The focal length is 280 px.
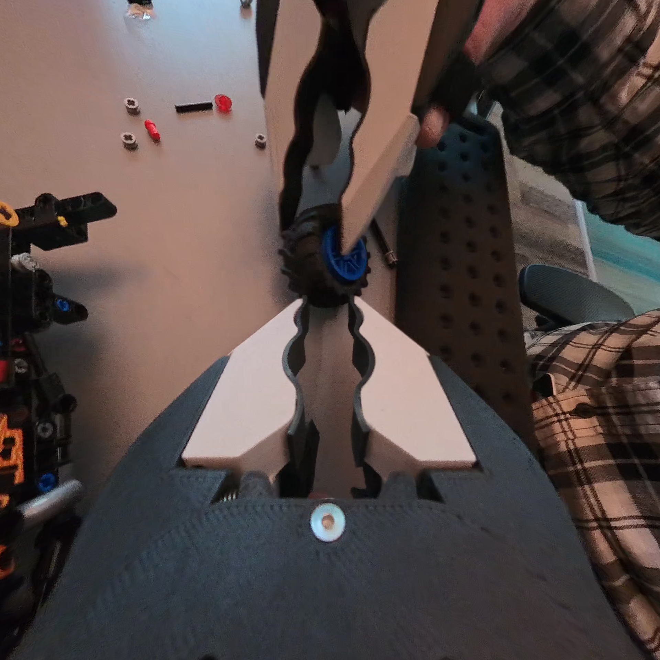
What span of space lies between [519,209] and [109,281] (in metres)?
1.851

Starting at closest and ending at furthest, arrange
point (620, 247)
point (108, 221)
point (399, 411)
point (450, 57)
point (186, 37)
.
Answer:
point (399, 411) → point (450, 57) → point (108, 221) → point (186, 37) → point (620, 247)

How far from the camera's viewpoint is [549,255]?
57.03 inches

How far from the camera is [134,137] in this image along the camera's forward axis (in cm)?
16.1

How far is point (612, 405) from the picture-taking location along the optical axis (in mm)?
199

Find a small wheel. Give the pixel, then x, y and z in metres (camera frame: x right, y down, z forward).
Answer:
(323,257), at (-0.003, -0.037, 0.140)

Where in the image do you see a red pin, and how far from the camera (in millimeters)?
(152, 129), 164 millimeters

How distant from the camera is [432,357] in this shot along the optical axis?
0.094 meters

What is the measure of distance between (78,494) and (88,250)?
0.384 feet

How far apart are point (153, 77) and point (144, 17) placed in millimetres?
52

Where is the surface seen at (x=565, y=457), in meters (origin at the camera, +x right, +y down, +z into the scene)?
(0.173, 0.094, 0.203)

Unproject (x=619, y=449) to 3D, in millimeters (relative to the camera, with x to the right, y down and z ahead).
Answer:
(200, 83, 192)

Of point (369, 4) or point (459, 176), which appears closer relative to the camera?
point (369, 4)

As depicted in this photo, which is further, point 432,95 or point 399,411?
point 432,95

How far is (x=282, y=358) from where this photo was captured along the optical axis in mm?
94

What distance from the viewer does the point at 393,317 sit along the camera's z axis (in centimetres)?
19.0

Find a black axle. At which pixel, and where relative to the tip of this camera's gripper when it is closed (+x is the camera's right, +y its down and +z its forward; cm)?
(194, 107), offset (-8.9, -13.0, 2.9)

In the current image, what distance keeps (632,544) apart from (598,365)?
122 mm

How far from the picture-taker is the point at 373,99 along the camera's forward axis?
4.51 inches

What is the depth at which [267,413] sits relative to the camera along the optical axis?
0.074 m
